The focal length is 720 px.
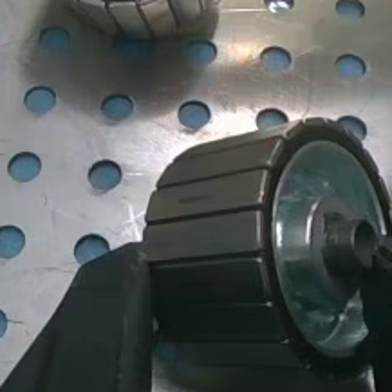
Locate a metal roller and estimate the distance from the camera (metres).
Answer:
(270,239), 0.097 metres

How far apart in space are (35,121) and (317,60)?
0.057m

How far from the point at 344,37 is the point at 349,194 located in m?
0.041

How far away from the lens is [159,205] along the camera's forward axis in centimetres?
11.7

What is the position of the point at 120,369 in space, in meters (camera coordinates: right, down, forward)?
(-0.008, 0.019, 0.077)

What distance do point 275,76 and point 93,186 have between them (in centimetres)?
4.2

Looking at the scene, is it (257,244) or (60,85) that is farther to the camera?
(60,85)

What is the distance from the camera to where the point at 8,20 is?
14.5 cm

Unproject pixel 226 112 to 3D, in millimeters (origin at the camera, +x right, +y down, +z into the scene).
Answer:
(6, -16, 136)

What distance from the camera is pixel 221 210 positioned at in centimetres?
10.3

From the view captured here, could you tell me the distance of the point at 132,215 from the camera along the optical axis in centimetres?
12.5

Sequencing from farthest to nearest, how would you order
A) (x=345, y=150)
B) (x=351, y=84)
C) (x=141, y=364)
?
(x=351, y=84) > (x=345, y=150) > (x=141, y=364)

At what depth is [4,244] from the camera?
123 millimetres

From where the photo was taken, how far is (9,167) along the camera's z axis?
130mm

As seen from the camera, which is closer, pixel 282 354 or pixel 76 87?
pixel 282 354

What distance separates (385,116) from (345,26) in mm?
22

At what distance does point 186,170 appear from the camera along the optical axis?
118 mm

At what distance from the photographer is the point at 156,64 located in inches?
5.54
